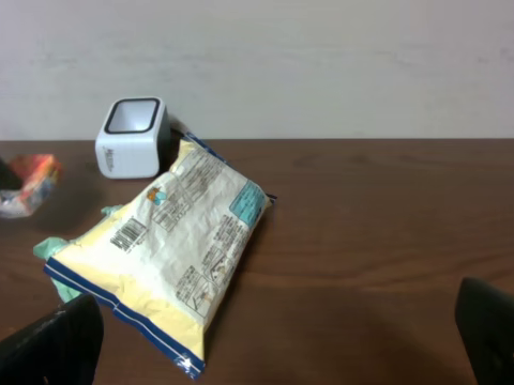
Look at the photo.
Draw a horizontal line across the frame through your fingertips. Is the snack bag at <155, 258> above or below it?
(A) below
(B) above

B

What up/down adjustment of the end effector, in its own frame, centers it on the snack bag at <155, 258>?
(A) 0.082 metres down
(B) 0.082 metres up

A

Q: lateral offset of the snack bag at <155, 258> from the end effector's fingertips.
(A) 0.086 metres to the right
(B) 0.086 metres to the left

B

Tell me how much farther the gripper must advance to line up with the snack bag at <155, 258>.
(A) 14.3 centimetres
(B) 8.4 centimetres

A

